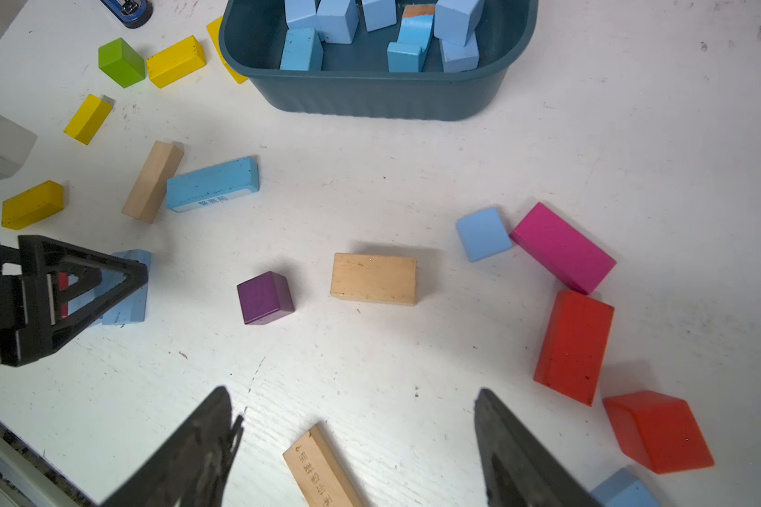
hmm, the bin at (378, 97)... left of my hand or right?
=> right
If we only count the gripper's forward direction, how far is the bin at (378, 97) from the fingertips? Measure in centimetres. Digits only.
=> 20.0
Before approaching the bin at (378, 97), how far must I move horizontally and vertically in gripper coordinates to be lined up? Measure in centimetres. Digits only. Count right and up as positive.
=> 1.8, 6.8
